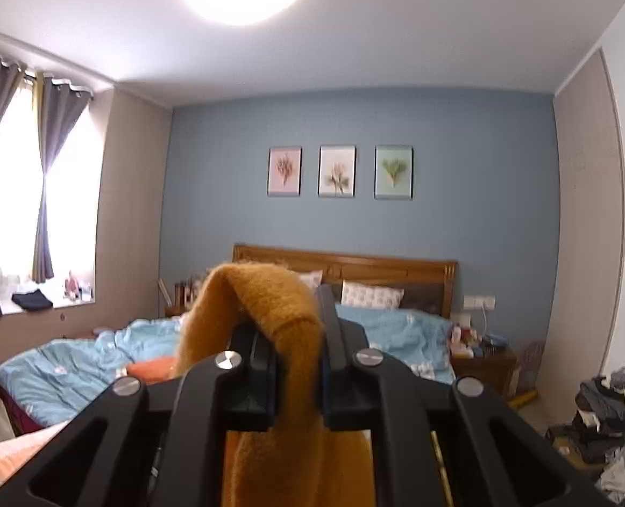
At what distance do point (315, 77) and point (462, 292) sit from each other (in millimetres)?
2041

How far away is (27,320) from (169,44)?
235.8 cm

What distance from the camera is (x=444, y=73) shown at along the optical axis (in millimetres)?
2058

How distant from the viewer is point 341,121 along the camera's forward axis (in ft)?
8.425

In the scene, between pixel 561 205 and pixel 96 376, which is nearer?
pixel 96 376

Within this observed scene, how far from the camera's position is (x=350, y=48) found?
187.9cm

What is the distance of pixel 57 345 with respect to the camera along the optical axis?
1122 mm

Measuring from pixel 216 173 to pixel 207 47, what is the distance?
4.167 ft

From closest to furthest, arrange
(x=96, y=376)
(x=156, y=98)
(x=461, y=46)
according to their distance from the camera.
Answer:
(x=96, y=376), (x=461, y=46), (x=156, y=98)

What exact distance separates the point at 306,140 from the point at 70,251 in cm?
234.4

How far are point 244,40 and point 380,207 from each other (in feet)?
5.187

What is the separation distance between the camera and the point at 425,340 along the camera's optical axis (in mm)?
1835

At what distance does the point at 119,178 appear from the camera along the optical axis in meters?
2.613

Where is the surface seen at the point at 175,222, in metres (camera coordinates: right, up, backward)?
(-1.380, 0.290, -3.137)

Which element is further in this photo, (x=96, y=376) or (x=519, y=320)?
(x=519, y=320)

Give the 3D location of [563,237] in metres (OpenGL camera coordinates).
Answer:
(1.886, 0.051, -1.955)

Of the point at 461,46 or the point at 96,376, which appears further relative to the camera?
the point at 461,46

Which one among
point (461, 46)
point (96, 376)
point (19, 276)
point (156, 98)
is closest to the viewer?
point (96, 376)

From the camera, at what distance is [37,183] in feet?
6.585

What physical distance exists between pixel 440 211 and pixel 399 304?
75.7cm

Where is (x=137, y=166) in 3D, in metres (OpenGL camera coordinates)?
(-1.687, 0.803, -2.801)

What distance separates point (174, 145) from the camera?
3121mm

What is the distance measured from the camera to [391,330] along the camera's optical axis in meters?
1.894
